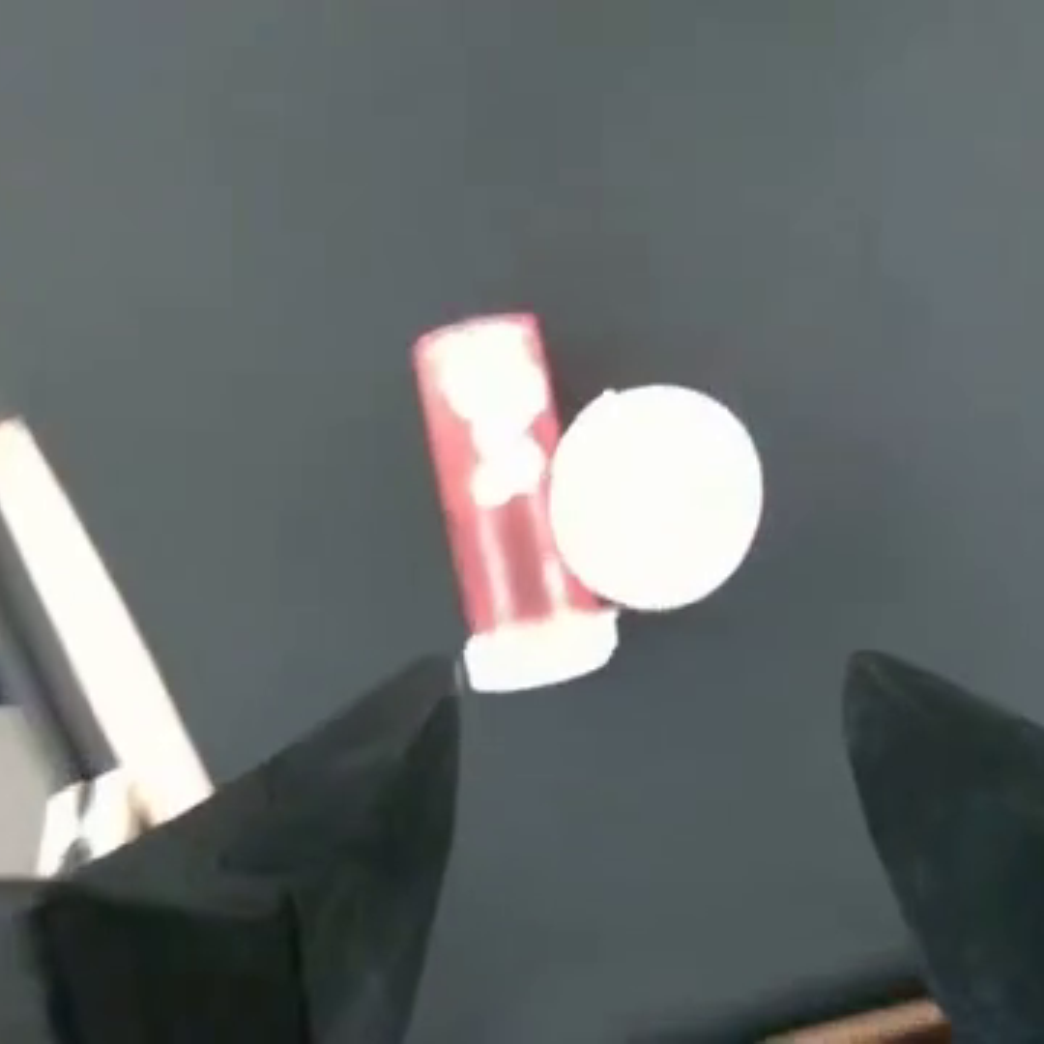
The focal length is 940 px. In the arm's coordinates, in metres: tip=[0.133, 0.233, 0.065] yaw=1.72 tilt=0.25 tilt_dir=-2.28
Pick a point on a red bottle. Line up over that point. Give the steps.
Red bottle: pixel (540, 624)
Going straight down, the gripper lands at: (679, 556)
Offset right in the picture ≈ -0.022 m
Offset up in the picture ≈ -0.006 m
Picture right, in the arm's axes = (cos(yaw), sin(yaw)) = (cos(1.72), sin(1.72)) = (-0.149, 0.989)
Picture up, in the arm's axes = (-sin(yaw), cos(yaw)) = (-0.989, -0.149)
Move = offset right · picture right + offset up · picture up = -0.022 · (-0.149, 0.989) + (-0.006) · (-0.989, -0.149) = (0.009, -0.021) m
Target = tip + move = (0.133, 0.233) + (0.009, -0.021) = (0.142, 0.212) m
Length of the move = √(0.009² + (-0.021)²) = 0.023 m
Lined up already (within 0.02 m)? 0.023 ≥ 0.02, so no
